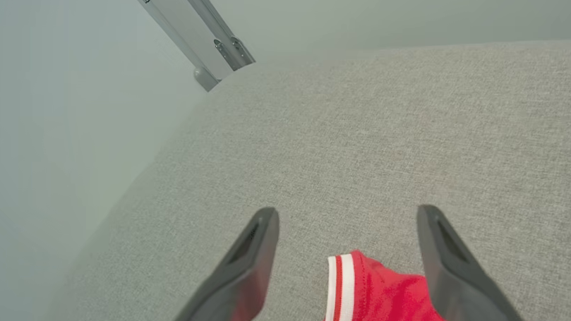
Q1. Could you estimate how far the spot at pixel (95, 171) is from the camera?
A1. 818mm

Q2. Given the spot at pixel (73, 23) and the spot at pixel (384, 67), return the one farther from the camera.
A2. the spot at pixel (73, 23)

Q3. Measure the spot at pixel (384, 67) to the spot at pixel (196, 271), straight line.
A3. 286mm

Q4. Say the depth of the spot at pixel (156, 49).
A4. 925mm

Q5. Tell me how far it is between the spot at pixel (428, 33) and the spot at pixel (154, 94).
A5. 656mm

